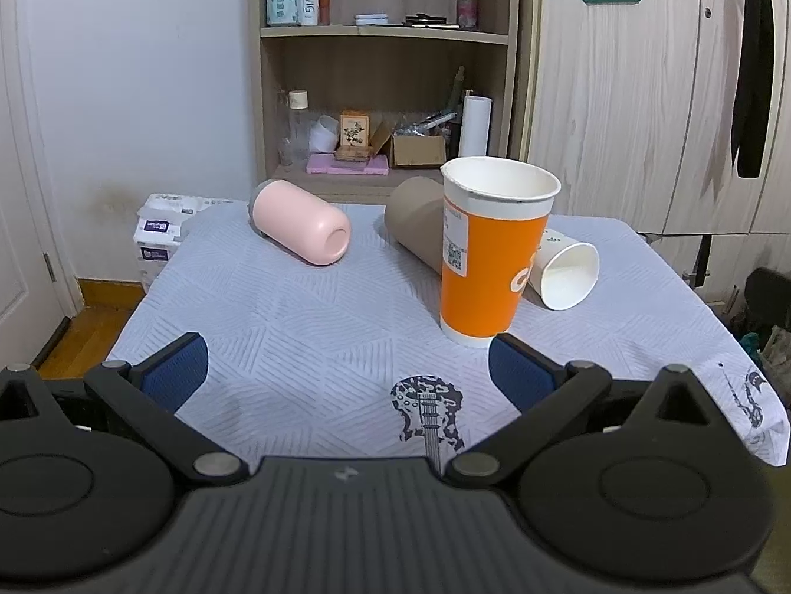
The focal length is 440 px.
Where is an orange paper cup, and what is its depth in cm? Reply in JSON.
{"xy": [496, 206], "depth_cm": 26.7}
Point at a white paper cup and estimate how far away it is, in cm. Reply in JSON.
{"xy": [565, 270], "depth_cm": 37.5}
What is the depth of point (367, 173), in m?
0.909
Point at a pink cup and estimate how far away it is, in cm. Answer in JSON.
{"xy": [290, 214], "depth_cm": 42.8}
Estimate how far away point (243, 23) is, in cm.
103.6
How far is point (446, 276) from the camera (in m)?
0.325
